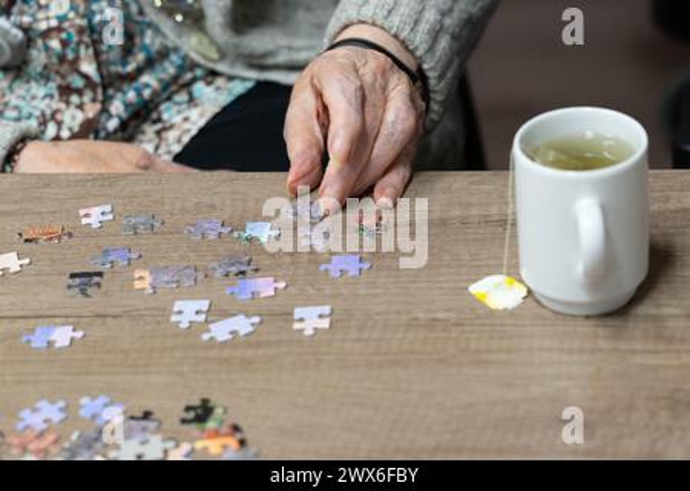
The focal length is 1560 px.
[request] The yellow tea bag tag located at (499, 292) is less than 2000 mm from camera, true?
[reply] Yep.
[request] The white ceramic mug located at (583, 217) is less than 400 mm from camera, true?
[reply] Nope.
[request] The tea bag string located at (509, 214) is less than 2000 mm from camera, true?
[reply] Yep.
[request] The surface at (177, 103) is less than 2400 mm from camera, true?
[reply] Yep.
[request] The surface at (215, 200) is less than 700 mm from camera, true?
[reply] Nope.
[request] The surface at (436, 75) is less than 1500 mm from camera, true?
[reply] Yep.
